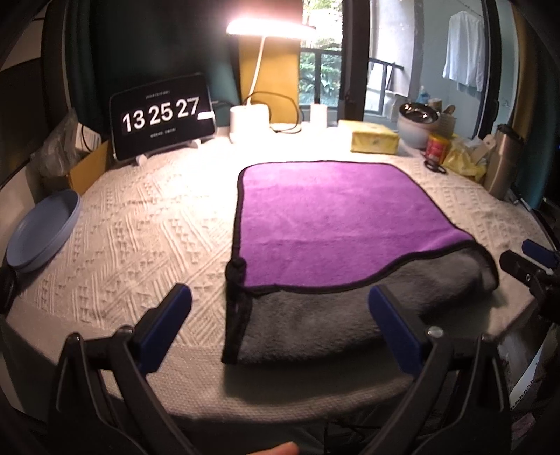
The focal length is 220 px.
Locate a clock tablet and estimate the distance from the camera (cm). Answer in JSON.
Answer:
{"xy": [163, 117], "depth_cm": 39.9}

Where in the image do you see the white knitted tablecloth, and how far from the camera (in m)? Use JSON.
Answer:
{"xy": [147, 224], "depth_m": 0.243}

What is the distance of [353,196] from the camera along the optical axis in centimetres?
28.5

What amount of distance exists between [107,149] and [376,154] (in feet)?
2.031

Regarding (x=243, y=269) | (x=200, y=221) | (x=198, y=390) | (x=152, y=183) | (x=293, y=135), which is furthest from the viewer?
(x=293, y=135)

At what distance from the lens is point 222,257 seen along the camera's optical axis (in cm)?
21.0

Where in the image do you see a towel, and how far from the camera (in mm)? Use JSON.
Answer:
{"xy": [329, 224], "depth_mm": 240}

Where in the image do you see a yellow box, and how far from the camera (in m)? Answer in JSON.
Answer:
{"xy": [375, 137], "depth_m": 0.396}

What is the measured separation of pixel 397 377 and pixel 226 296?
157 millimetres

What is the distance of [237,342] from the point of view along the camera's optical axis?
129 mm

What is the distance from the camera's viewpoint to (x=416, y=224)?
0.782 feet

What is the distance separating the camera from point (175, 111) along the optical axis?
0.408 metres

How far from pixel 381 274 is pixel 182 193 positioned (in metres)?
0.283

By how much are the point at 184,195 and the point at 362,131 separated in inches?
14.20

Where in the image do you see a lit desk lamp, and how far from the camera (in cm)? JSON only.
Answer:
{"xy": [250, 119], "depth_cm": 45.0}

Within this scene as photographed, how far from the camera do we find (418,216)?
25.1 cm

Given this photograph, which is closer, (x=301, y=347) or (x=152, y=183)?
(x=301, y=347)

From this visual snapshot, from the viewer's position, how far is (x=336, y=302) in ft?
0.513

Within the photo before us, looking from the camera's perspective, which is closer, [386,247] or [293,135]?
[386,247]

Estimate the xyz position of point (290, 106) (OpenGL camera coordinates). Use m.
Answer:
(0.031, 0.300, -0.481)

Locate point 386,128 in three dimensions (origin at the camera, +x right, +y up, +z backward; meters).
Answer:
(0.256, 0.232, -0.424)

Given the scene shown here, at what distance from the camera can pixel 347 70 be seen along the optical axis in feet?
1.739

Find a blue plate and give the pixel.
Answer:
(44,233)
